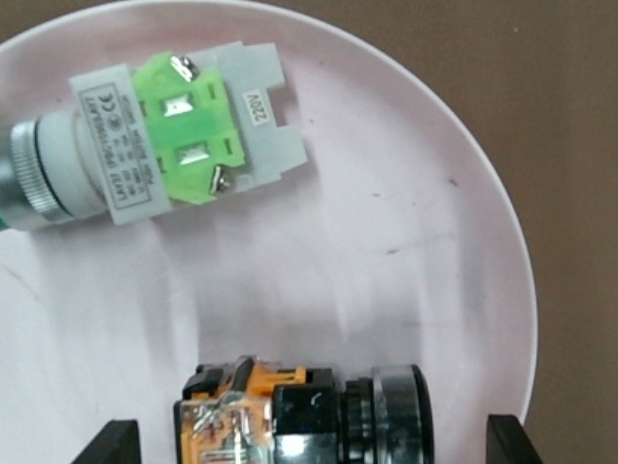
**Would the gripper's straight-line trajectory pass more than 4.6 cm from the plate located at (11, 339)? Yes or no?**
Yes.

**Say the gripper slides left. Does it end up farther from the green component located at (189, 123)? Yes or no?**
No.

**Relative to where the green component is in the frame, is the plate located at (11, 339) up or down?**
Down.

